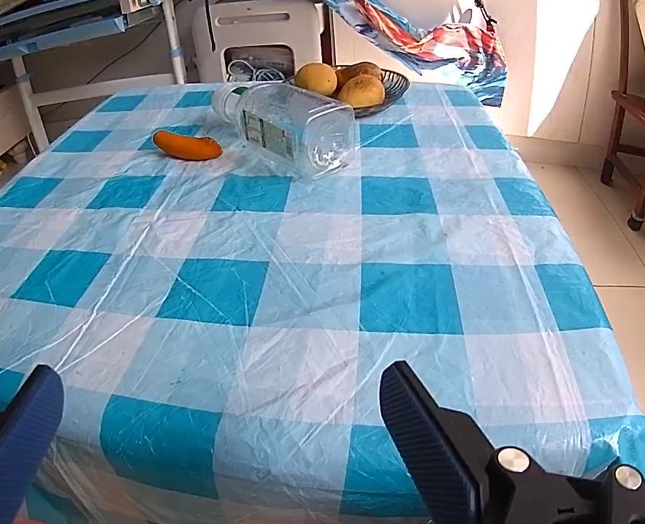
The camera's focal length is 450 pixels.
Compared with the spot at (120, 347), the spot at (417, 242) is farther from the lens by 7.0 cm.
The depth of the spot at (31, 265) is 26.8 cm.
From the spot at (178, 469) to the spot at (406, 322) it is 13.2 cm.
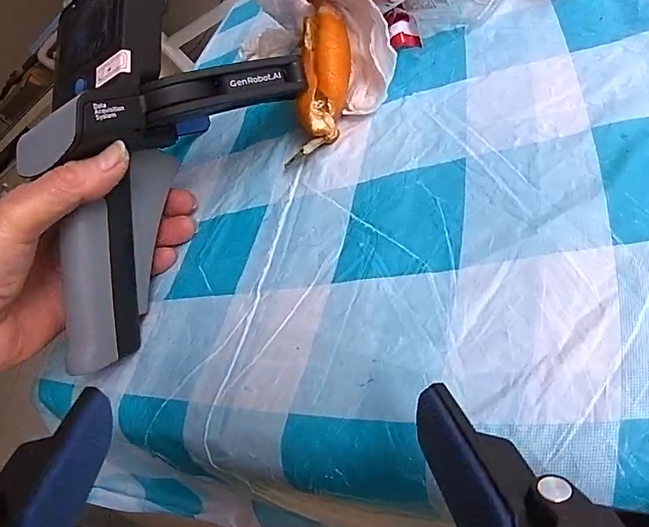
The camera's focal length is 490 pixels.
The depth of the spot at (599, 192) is 14.8 cm.
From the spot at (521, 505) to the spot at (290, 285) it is 14.9 cm.
